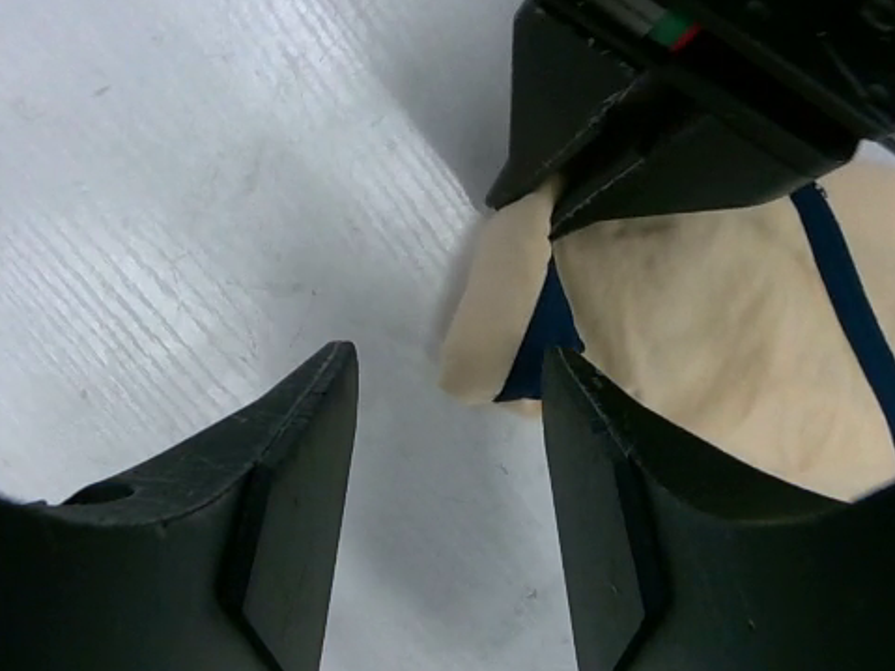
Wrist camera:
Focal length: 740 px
is the gripper right of the tan cloth at 705,313
Reply YES or NO.
NO

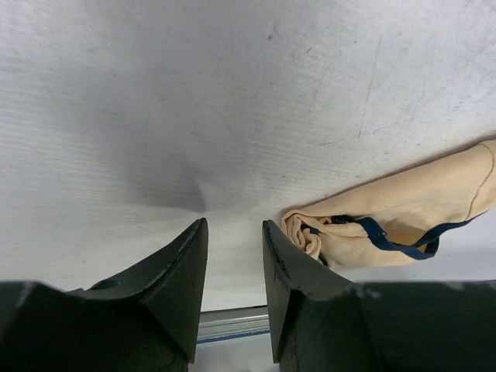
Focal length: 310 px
is the gripper right of the small tan soft-cloth underwear at 411,203
Reply YES or NO.
NO

